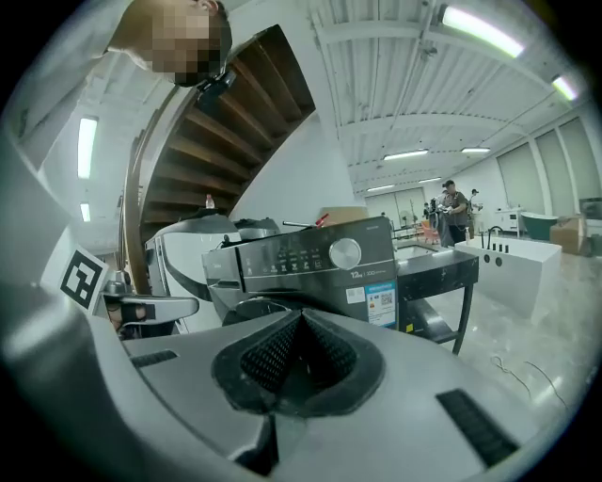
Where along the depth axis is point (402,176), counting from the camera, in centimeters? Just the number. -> 416.2
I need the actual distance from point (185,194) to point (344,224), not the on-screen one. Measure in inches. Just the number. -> 70.8
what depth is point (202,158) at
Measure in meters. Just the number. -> 1.091
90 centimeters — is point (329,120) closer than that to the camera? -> No.
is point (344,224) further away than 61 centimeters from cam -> No.
